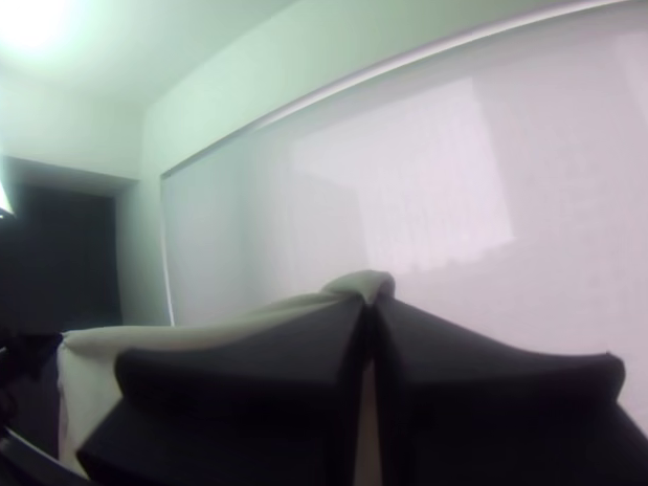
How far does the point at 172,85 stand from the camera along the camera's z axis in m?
1.303

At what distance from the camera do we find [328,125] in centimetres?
89.9

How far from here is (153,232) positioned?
1364mm

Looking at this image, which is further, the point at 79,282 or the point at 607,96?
the point at 79,282

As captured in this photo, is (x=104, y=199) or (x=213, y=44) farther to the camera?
(x=104, y=199)

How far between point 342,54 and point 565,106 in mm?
572

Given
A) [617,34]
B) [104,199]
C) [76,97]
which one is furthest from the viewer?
[104,199]

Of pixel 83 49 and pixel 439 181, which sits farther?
pixel 83 49

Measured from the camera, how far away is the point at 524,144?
2.115ft

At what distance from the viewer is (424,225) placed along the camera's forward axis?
2.532 feet

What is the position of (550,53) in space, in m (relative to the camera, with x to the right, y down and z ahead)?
(0.488, -0.411, 0.593)

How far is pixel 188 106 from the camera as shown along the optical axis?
1.224m

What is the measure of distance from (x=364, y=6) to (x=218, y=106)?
23.03 inches

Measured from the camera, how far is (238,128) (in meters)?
1.061

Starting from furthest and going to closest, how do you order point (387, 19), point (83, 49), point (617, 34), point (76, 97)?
point (76, 97), point (83, 49), point (387, 19), point (617, 34)

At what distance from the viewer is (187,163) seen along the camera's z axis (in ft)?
4.027

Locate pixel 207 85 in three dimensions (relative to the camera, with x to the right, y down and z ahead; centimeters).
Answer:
(-43.4, -55.0, 115.8)

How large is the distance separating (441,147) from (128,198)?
141.1 cm

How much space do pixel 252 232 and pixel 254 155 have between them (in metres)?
0.226

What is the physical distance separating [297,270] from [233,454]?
925 mm

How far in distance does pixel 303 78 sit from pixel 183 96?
604 mm

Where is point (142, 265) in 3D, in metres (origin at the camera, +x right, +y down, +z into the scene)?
(-0.789, 0.112, 1.422)

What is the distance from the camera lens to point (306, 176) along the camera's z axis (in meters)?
0.937
